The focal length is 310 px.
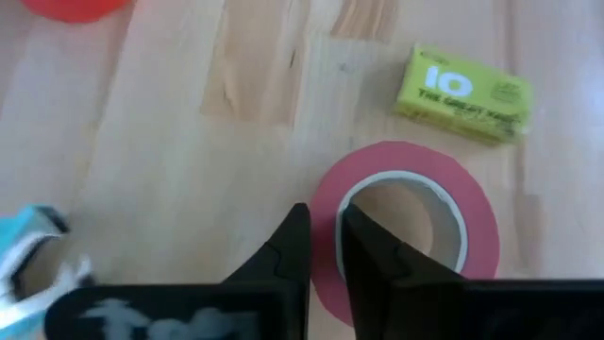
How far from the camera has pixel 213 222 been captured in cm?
12.7

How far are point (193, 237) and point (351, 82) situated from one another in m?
0.097

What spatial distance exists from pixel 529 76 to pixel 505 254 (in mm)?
85

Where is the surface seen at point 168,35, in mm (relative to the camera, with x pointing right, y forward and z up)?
(-64, 147, 65)

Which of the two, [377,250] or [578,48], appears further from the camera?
[578,48]

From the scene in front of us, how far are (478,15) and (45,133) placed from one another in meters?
0.212

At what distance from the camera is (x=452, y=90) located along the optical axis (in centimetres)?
12.7

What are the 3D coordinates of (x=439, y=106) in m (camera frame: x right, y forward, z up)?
(0.058, 0.127, 0.026)

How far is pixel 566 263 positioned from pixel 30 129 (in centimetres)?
23.7

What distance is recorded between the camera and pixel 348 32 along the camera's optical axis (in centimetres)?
14.9

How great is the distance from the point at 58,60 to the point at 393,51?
0.159m

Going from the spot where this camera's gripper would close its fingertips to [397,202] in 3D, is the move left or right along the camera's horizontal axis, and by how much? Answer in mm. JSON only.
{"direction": "right", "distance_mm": 30}

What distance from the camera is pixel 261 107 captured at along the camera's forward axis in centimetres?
13.9

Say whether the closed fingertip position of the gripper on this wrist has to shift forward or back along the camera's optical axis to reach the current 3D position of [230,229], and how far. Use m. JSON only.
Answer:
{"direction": "forward", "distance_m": 0.018}

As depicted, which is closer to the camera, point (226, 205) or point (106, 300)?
point (106, 300)

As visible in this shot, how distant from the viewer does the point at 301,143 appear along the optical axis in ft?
0.445

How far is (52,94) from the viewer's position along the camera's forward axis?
0.140m

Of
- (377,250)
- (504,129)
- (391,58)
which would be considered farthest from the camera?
(391,58)

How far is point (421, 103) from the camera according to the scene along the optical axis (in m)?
0.127

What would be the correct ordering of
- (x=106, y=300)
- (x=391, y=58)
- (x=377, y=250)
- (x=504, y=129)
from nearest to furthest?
1. (x=106, y=300)
2. (x=377, y=250)
3. (x=504, y=129)
4. (x=391, y=58)

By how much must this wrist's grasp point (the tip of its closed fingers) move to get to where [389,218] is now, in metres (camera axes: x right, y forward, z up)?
(0.026, 0.017, -0.002)

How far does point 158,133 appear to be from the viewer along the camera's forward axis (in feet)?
0.447

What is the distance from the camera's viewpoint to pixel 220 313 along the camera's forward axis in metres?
0.035

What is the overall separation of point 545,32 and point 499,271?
119 millimetres

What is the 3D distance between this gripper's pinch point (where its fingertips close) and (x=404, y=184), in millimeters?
30

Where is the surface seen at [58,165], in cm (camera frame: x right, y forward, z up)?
(-10.6, 13.2, 0.2)
